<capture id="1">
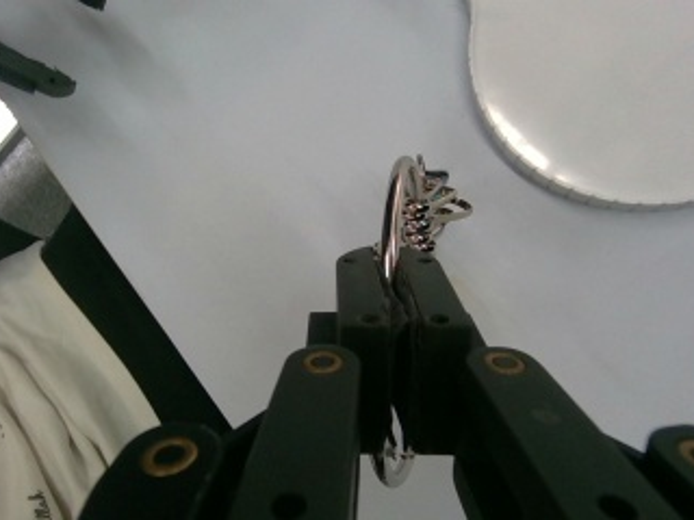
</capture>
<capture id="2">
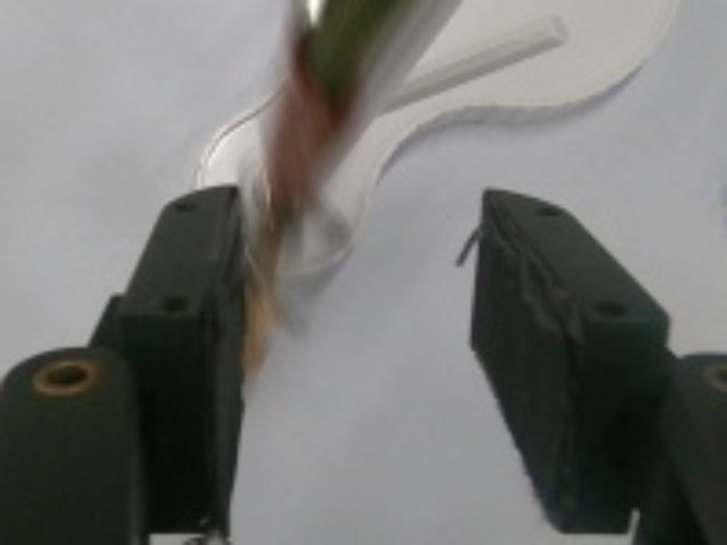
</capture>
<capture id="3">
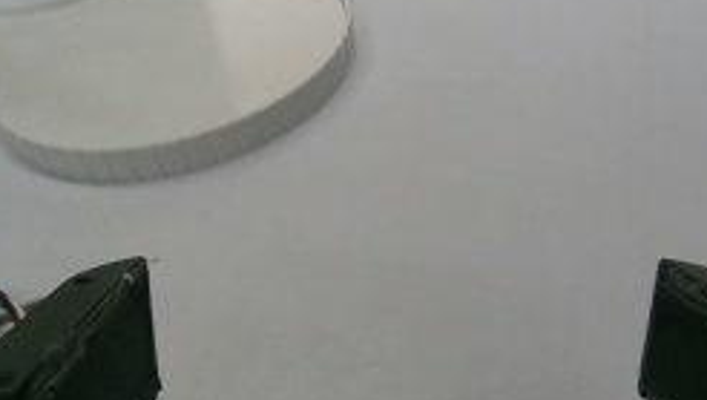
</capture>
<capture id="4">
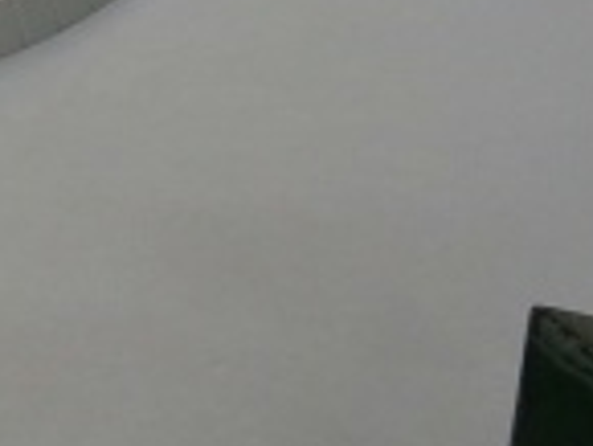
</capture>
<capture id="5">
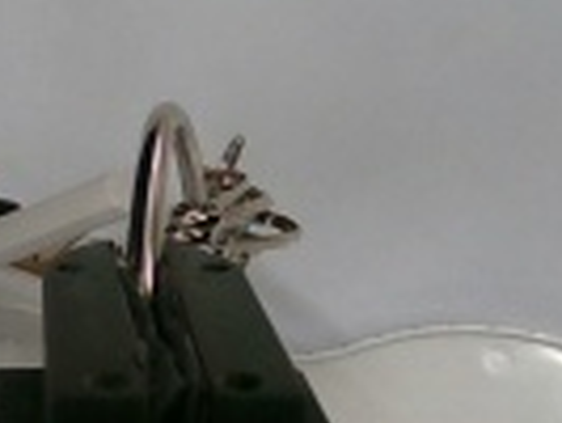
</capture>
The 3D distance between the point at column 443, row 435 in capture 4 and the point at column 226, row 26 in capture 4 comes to 12.0 centimeters.
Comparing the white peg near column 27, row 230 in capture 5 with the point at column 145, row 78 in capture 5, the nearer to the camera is the white peg near column 27, row 230 in capture 5.
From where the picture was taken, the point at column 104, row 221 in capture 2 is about 25.5 centimeters away.
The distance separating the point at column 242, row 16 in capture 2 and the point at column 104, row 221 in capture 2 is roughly 8.9 centimeters.
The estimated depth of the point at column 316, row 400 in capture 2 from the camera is 26.5 centimeters.
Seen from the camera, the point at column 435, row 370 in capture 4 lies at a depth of 15.8 centimeters.
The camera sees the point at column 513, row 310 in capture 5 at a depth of 28.5 centimeters.
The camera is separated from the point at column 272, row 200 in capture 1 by 28.9 centimeters.
